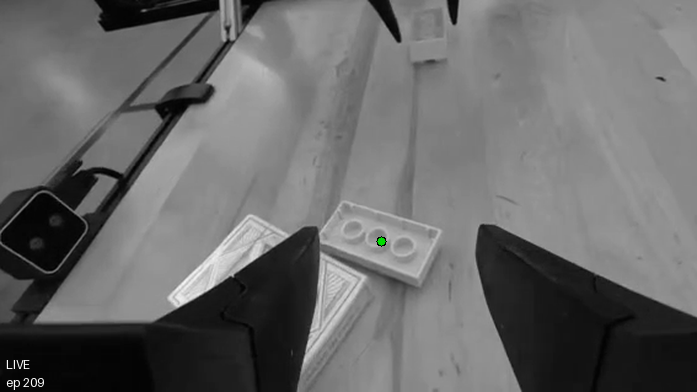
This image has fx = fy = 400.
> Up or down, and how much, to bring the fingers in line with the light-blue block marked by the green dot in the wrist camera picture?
Down 5.7 cm.
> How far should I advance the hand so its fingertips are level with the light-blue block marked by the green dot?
9.8 cm.
